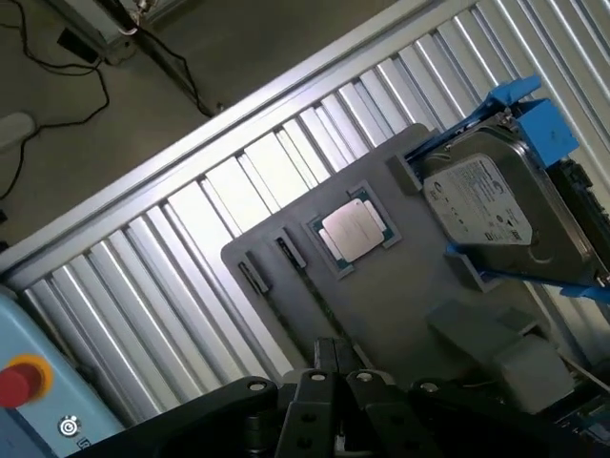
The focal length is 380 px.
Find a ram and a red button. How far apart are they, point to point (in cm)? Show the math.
Ram: at (326, 310), depth ≈ 31.9 cm
Red button: at (19, 382), depth ≈ 26.8 cm
Gap across the image ≈ 22.9 cm
Depth gap = 31.9 - 26.8 = 5.1 cm
Total distance = √(gap across the image² + depth gap²) = √(22.9² + 5.1²) = 23.5 cm
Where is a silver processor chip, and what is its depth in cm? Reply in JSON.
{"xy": [355, 229], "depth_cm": 30.6}
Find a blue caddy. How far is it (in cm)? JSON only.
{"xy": [547, 134], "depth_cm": 16.5}
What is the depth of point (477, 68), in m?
0.329
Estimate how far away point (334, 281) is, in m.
0.319
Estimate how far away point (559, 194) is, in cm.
17.2
